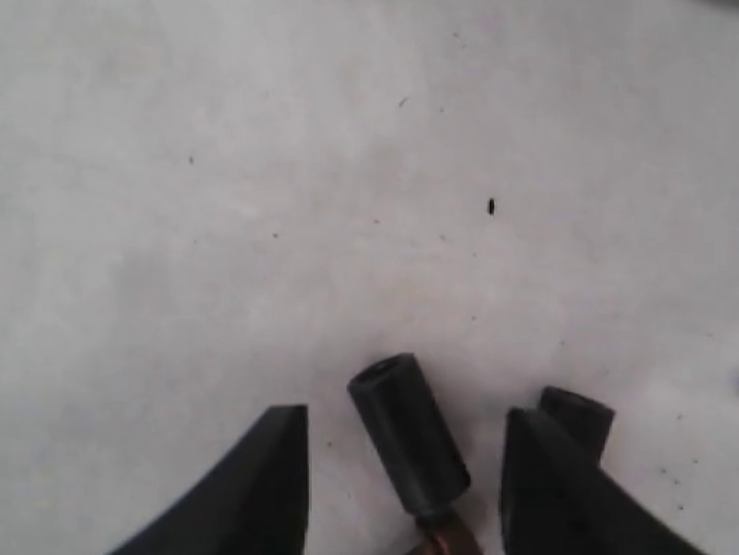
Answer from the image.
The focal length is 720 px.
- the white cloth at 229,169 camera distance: 7 in
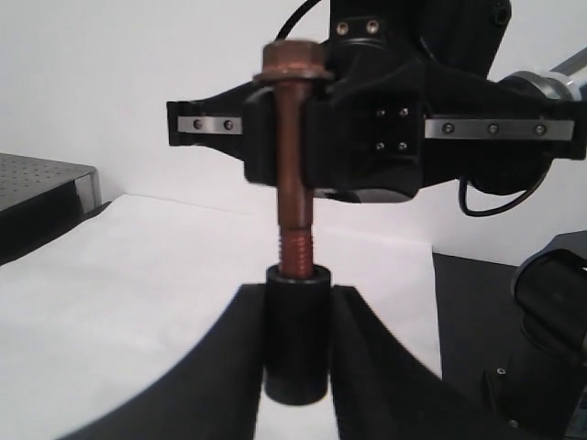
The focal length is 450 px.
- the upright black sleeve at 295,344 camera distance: 4 in
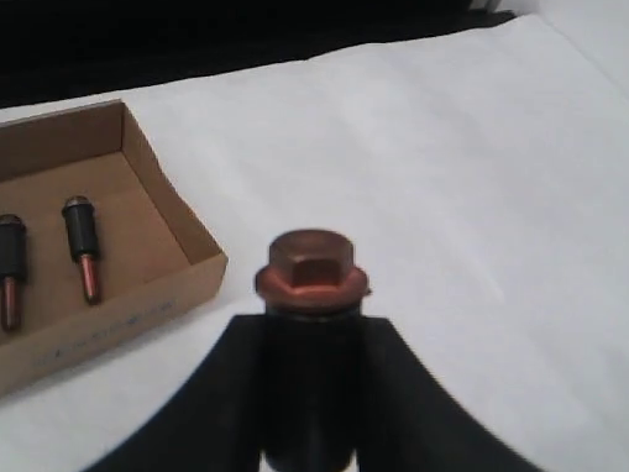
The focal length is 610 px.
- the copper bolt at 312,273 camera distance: 4 in
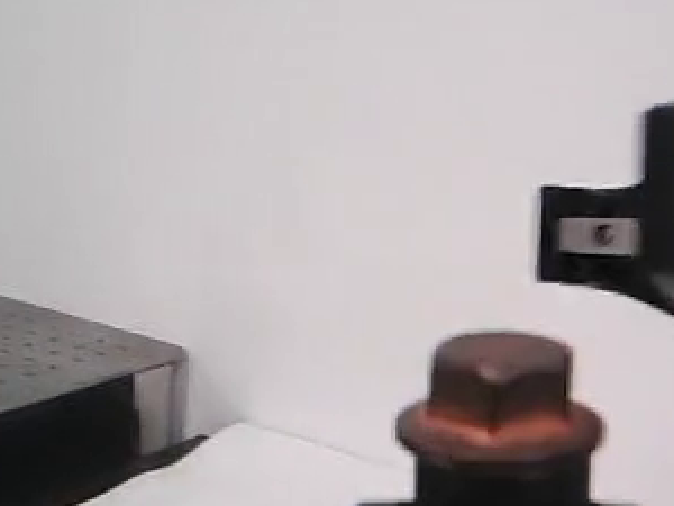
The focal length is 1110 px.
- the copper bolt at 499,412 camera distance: 4 in
